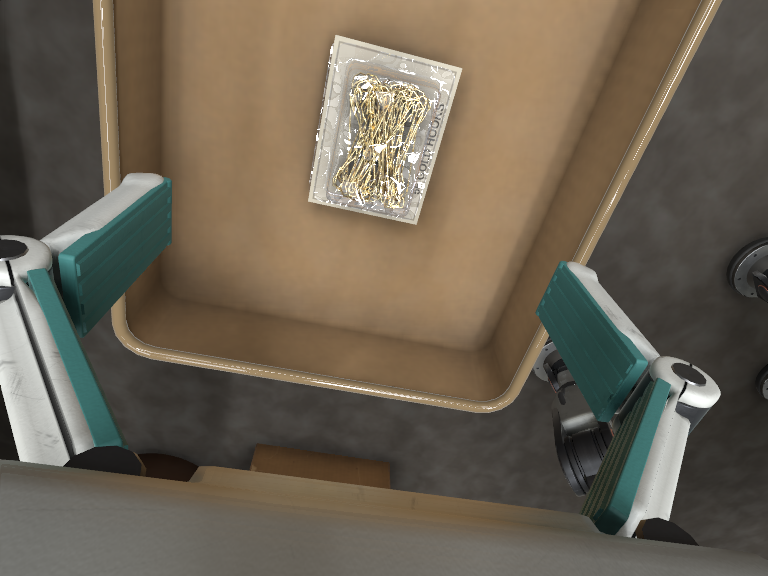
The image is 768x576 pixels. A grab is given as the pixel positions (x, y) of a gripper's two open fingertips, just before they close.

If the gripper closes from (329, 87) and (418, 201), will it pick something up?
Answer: No

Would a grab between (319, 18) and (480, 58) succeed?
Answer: No

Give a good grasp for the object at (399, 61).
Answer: [[305, 117], [451, 152]]

